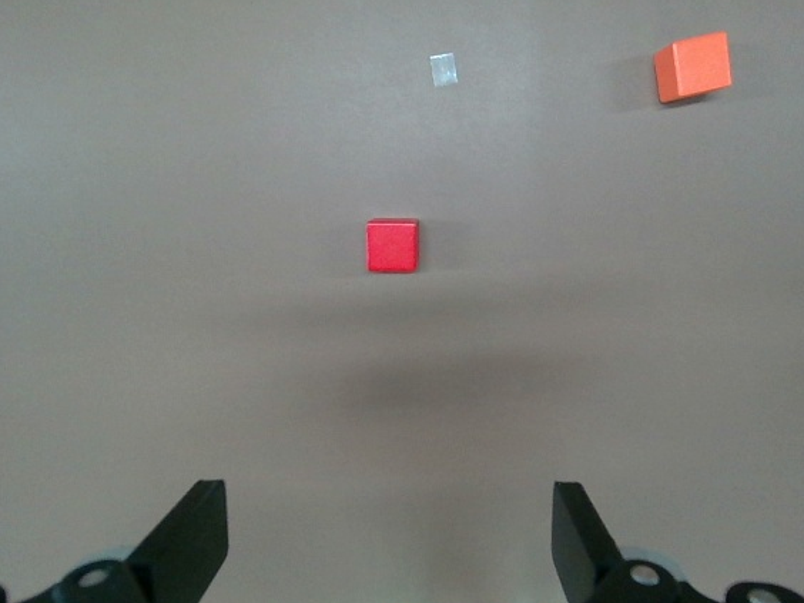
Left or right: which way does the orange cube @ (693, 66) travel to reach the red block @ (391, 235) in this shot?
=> left
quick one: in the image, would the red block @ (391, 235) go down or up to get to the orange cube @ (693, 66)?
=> up
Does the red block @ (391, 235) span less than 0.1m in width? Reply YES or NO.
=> YES.
